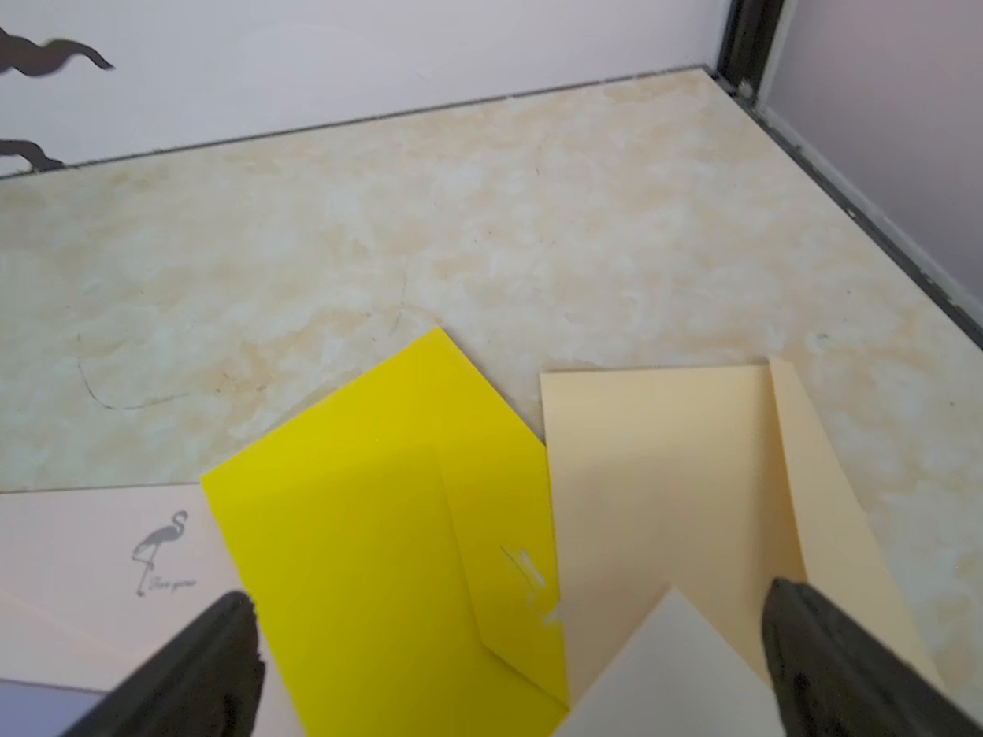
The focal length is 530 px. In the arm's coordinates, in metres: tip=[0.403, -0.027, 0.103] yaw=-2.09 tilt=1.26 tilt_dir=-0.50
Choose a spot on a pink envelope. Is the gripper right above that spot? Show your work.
Pink envelope: at (42, 587)
Spot straight below the gripper: (536, 723)
Error right in the picture ≈ -0.177 m
Error up in the picture ≈ 0.038 m
Picture right, in the arm's axes = (cos(yaw), sin(yaw)) = (cos(-2.09), sin(-2.09)) = (-0.496, -0.868)
Picture up, in the arm's axes = (-sin(yaw), cos(yaw)) = (0.868, -0.496)
Move = error right × picture right + error up × picture up = -0.177 × (-0.496, -0.868) + 0.038 × (0.868, -0.496) = (0.121, 0.135) m
New position = tip + move = (0.403, -0.027) + (0.121, 0.135) = (0.524, 0.108) m
Distance to move = √(0.121² + 0.135²) = 0.181 m
Lined up (within 0.02 m)? 0.181 ≥ 0.02, so no
